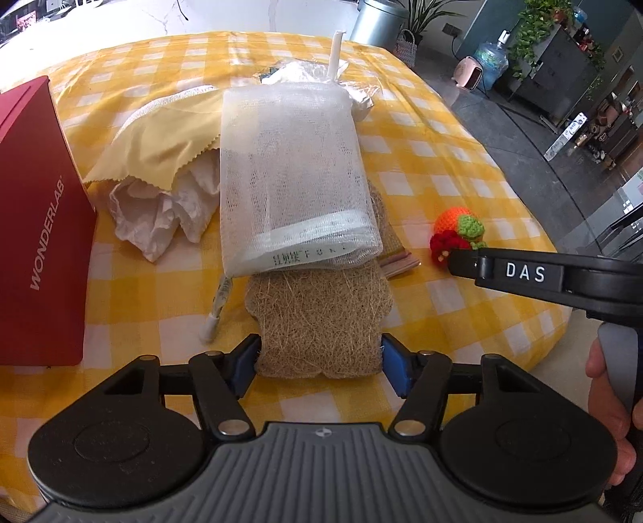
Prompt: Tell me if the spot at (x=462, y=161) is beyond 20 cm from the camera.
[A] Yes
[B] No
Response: [A]

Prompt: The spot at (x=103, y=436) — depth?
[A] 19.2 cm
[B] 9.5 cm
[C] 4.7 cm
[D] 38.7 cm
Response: [C]

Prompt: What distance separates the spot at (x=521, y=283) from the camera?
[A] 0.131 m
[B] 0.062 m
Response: [A]

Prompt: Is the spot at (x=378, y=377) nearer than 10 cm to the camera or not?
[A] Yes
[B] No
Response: [B]

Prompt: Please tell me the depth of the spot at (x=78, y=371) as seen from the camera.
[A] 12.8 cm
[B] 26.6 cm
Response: [A]

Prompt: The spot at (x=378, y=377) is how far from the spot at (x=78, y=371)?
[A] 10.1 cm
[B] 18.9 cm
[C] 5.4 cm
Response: [B]

